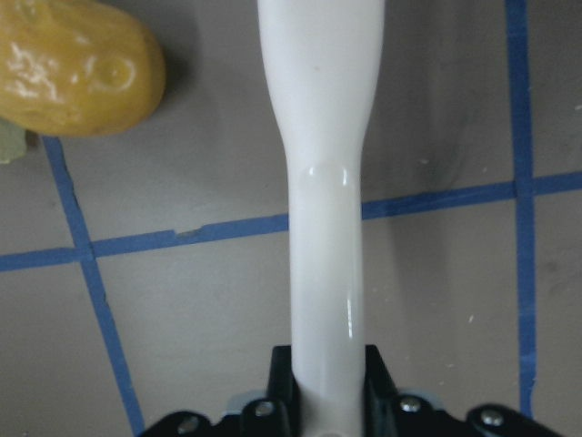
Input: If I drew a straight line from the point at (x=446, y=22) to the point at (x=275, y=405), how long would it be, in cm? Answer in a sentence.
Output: Measured in 3D, the distance from the point at (x=446, y=22) to the point at (x=275, y=405) is 18.3 cm.
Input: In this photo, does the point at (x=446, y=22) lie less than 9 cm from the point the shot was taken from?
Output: No.
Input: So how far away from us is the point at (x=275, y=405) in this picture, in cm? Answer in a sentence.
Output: The distance from the camera to the point at (x=275, y=405) is 11.4 cm.
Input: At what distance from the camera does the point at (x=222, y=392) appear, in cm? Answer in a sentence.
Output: Seen from the camera, the point at (x=222, y=392) lies at a depth of 25.9 cm.
